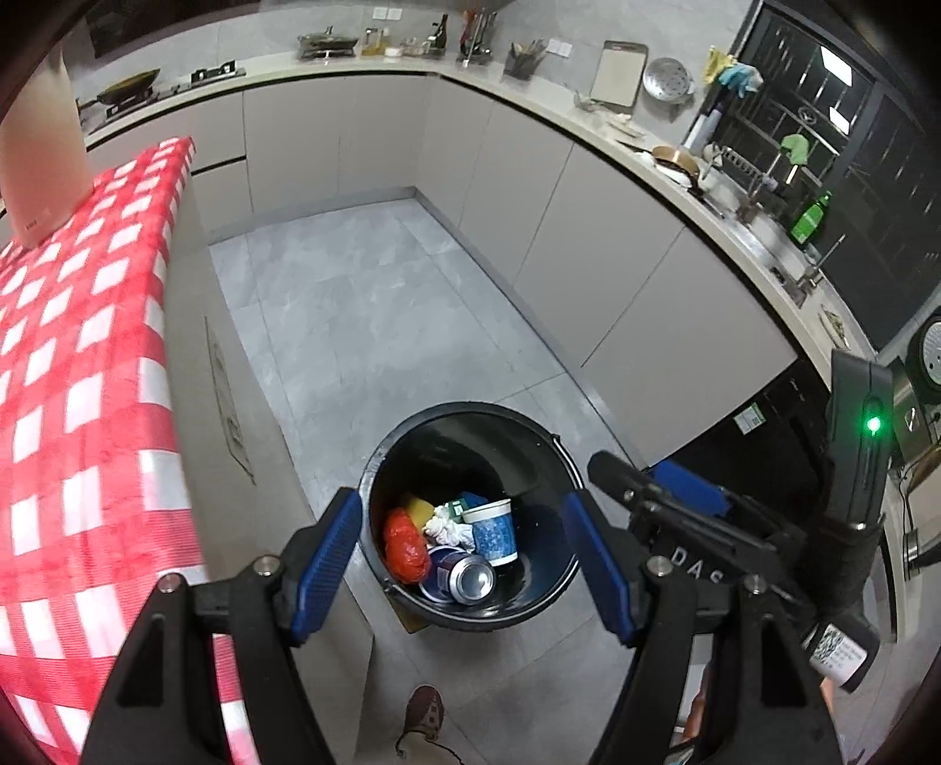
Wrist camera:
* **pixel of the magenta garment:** No magenta garment visible.
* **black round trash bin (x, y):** (547, 459)
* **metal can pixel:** (467, 579)
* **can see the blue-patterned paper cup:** Yes.
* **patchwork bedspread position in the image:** Not visible.
